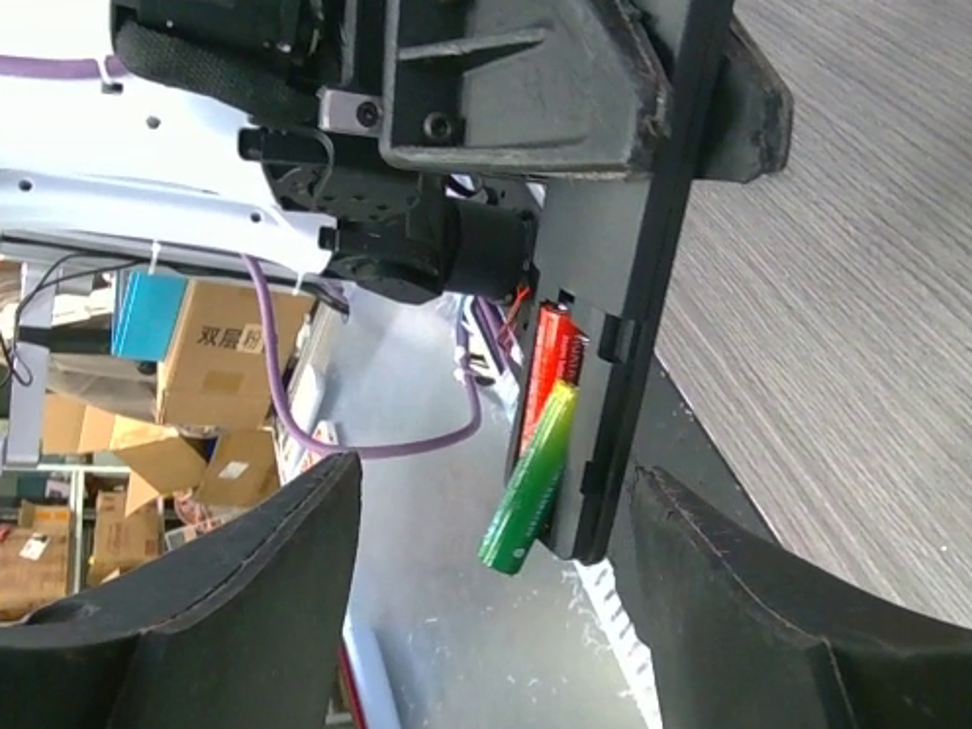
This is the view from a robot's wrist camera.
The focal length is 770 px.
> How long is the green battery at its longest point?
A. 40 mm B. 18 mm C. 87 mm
A.
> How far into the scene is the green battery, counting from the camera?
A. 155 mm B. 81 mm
A.
